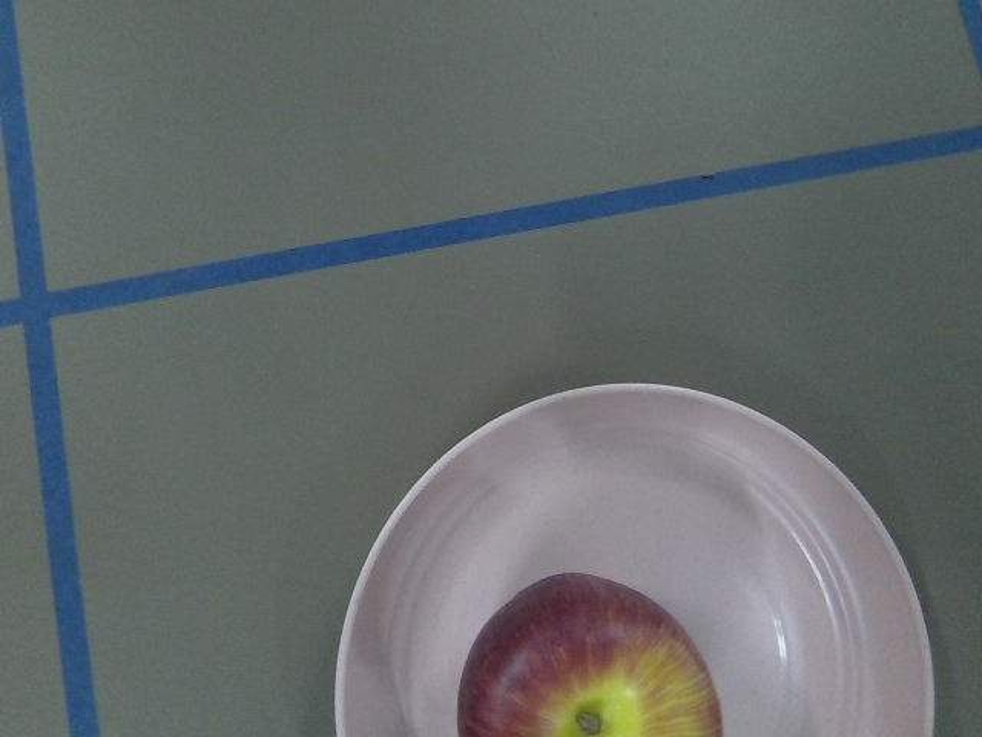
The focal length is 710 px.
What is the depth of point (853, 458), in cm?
27.3
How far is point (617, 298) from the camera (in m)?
0.280
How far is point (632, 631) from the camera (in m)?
0.195
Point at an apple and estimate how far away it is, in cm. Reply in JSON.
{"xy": [580, 656], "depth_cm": 19.3}
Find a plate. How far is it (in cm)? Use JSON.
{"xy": [669, 492], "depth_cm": 26.1}
